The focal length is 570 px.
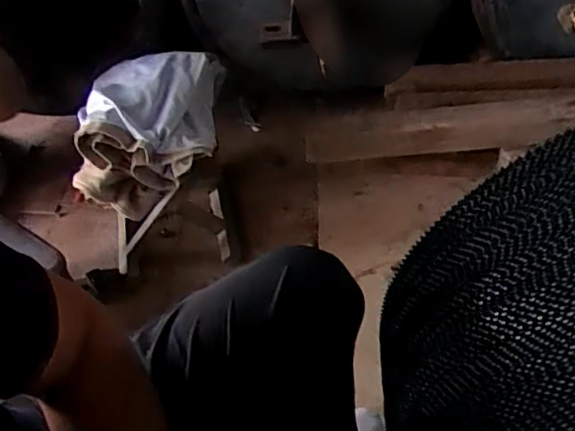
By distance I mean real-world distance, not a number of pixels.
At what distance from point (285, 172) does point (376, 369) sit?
1.741 feet

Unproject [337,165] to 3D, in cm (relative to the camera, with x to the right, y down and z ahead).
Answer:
(11.6, -11.6, 133.2)

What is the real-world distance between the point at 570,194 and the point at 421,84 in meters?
0.947

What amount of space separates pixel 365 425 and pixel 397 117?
59.7 centimetres

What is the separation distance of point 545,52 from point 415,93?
28.2 cm

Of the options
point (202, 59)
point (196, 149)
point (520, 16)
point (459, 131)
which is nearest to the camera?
point (196, 149)

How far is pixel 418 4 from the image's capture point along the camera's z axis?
53.06 inches

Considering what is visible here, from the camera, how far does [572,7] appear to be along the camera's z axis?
1.124m

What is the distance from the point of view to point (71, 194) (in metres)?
1.283

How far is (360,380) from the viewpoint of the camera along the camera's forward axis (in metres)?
1.004

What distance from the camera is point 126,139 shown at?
2.864 feet

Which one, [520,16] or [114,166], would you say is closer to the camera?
[114,166]

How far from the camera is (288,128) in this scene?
1.394 meters

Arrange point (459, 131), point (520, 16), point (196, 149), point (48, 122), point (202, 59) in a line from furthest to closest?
point (48, 122), point (520, 16), point (459, 131), point (202, 59), point (196, 149)

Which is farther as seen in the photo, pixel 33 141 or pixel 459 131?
pixel 33 141

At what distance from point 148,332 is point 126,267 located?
2.109 feet

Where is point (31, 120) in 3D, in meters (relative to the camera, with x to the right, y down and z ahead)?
(-0.647, -0.240, 1.441)

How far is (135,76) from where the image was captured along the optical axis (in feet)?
3.202

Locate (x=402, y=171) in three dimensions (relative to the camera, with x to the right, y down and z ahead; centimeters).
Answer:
(26.6, -10.1, 131.4)

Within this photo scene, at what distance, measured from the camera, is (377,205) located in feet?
4.124

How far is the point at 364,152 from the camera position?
1192 millimetres

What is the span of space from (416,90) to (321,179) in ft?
0.957

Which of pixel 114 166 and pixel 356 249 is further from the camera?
pixel 356 249
